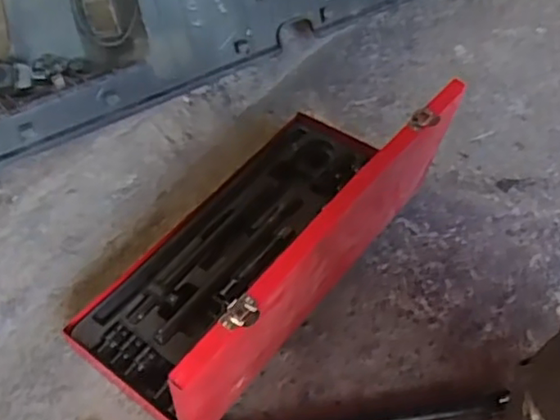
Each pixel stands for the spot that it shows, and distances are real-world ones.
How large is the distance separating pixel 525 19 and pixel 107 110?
0.74 m

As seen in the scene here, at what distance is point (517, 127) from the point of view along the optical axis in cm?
91.8

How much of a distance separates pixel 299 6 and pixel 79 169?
42.6 cm

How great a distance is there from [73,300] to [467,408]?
1.531ft

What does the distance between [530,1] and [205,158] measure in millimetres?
692

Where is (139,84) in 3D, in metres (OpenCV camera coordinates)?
(-0.194, -0.171, 0.870)

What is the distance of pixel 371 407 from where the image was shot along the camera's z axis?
641 millimetres

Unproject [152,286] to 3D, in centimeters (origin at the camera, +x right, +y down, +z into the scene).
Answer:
(-14.7, 9.0, 71.1)

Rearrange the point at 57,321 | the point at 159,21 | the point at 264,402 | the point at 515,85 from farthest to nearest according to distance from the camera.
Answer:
the point at 515,85, the point at 159,21, the point at 57,321, the point at 264,402

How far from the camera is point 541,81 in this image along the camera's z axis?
972mm

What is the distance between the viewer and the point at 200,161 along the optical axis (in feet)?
2.80

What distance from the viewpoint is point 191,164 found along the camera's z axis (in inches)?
33.49

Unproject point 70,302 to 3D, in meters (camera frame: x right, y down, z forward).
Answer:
(-0.253, 0.113, 0.743)

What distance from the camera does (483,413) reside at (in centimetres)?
62.7

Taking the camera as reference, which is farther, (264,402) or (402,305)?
(402,305)

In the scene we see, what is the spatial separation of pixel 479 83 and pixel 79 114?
2.021 ft

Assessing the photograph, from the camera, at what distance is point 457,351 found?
0.69 meters

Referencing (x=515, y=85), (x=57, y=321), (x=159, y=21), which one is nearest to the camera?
(x=57, y=321)

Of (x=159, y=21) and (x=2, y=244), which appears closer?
(x=2, y=244)

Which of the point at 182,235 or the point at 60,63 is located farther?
the point at 60,63

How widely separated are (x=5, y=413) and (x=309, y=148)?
0.49 metres

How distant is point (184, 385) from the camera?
46.2 centimetres

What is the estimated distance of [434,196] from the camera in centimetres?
84.1
